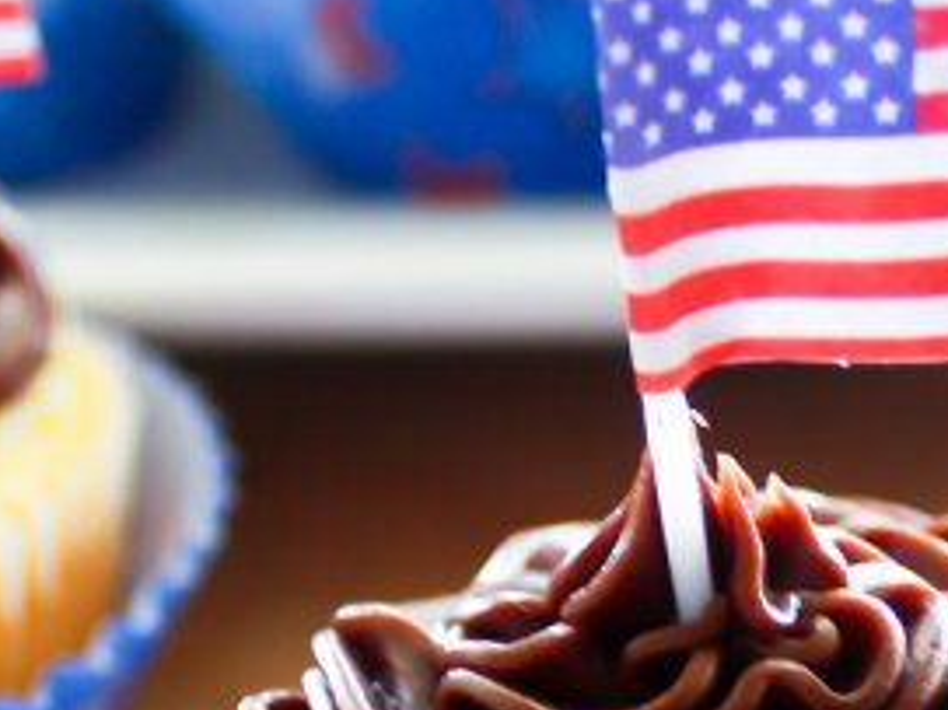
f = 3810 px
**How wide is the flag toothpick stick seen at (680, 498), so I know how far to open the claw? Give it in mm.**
2 mm

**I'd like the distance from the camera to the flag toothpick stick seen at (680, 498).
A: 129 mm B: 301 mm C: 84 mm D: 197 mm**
D: 197 mm

